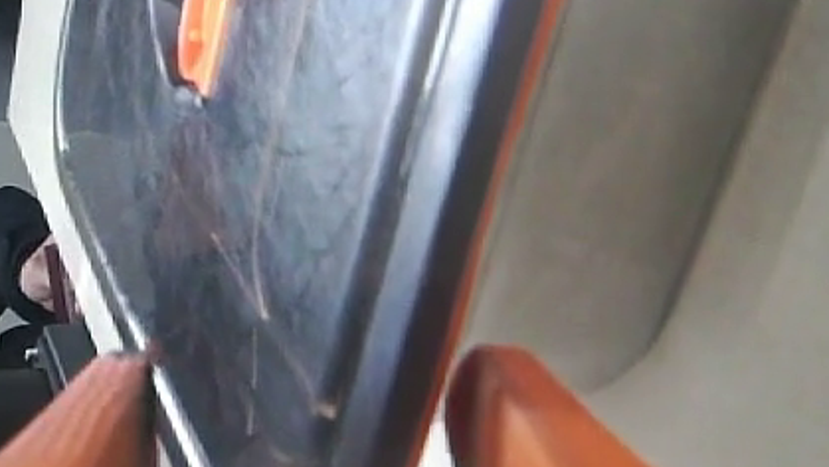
How far are the tips of the gripper jaws from the dark lid near column 276, row 141?
1.8 in
